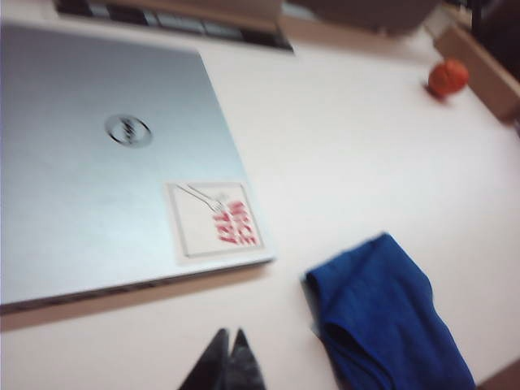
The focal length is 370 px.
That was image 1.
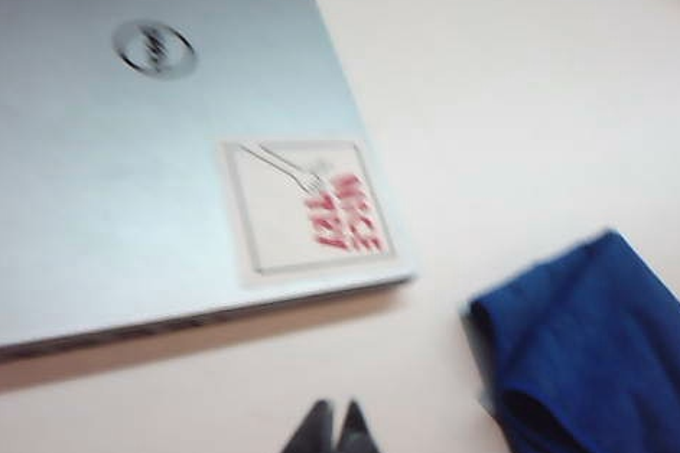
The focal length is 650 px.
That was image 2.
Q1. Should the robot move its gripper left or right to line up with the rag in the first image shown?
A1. right

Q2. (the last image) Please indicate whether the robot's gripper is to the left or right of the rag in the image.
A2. left

